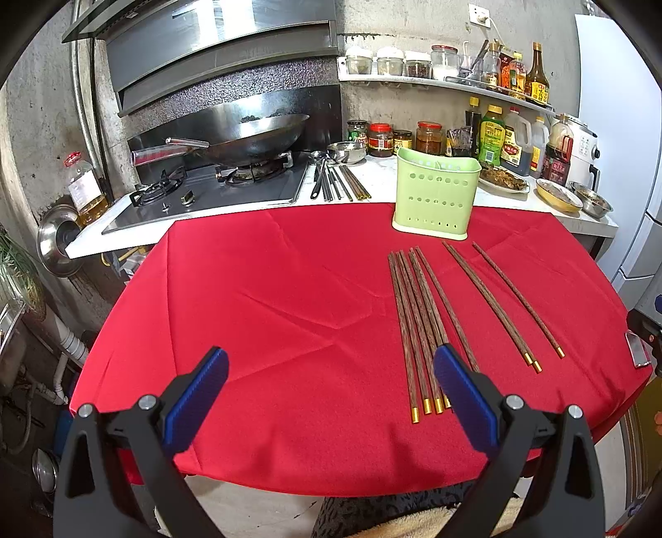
Input: What's the depth to point (252, 183)?
Output: 64.8 centimetres
Input: distance from camera to point (448, 422)?
Output: 20.2 centimetres
Input: How far does point (289, 247) lie from the point of view of this shot?
Output: 42.4 centimetres
Input: How far does point (176, 151) lie from the point of view of this shot?
Output: 45.9 centimetres
Input: Is point (416, 159) in excess of 96 centimetres from the lens? Write 1 for yes and 0 for no.
Output: 0
Input: Give me the depth of point (376, 240).
Output: 42.3 centimetres
Input: Can you tell how far point (394, 97) is from the camera?
Output: 69.2 centimetres
